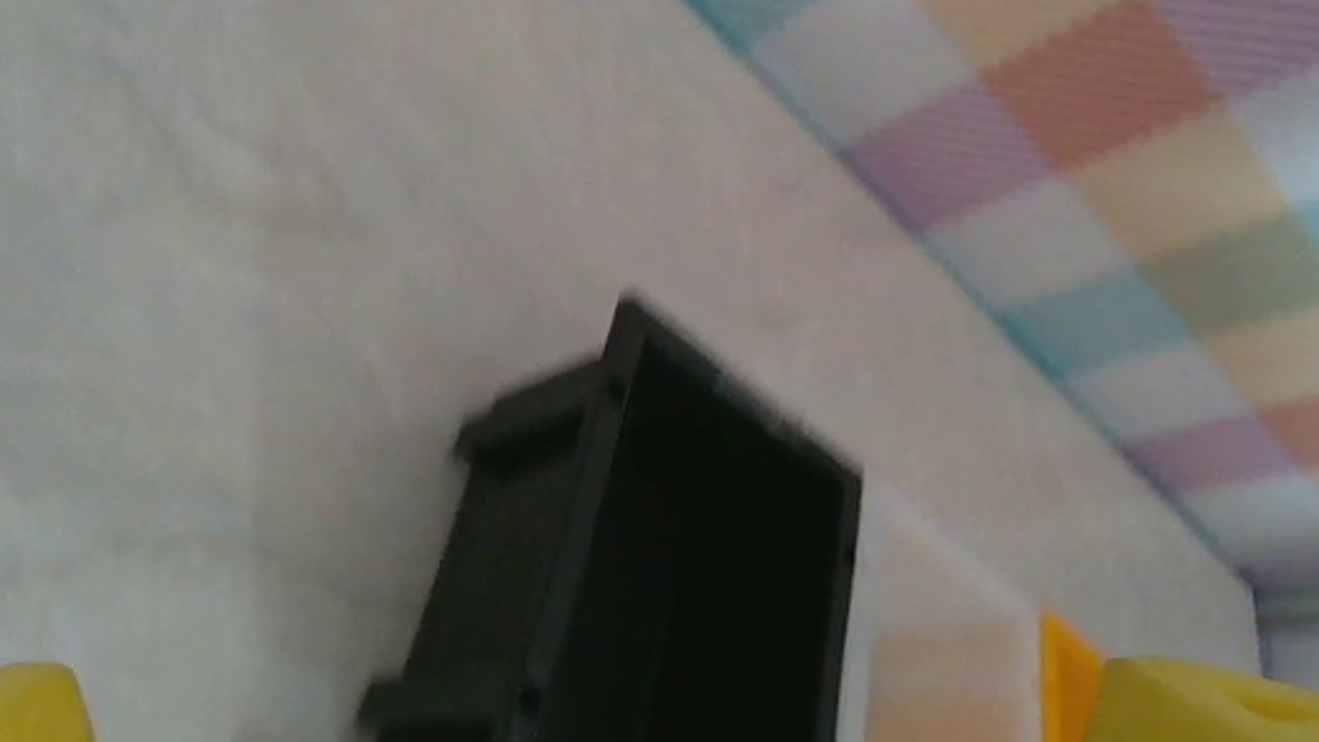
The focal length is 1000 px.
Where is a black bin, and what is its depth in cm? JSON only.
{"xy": [606, 720], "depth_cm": 34.5}
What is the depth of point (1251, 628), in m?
0.792
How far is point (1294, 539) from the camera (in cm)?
78.6
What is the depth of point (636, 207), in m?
0.442
